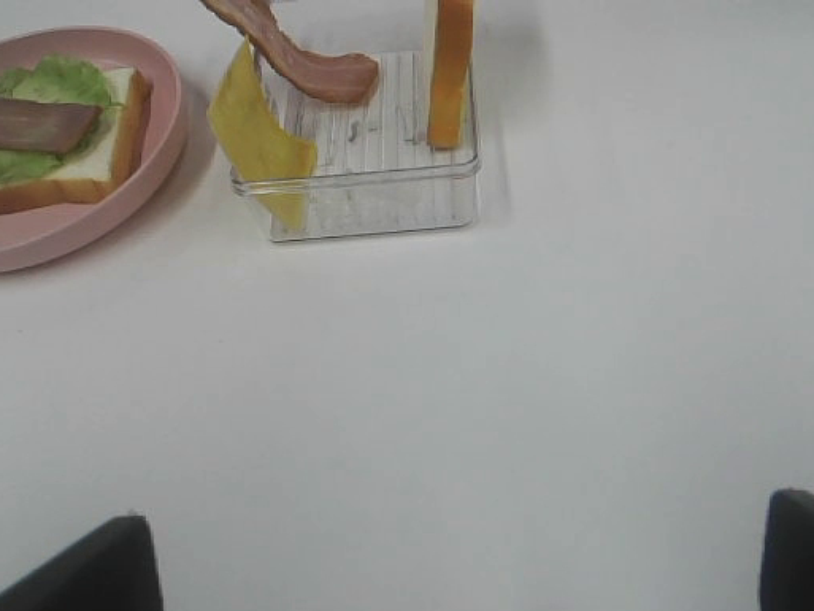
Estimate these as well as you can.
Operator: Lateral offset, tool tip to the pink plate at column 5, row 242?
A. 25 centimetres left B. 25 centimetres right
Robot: A.
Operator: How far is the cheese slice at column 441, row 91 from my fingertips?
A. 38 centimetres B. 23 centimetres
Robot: A.
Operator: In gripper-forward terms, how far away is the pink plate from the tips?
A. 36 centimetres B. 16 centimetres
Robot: A.
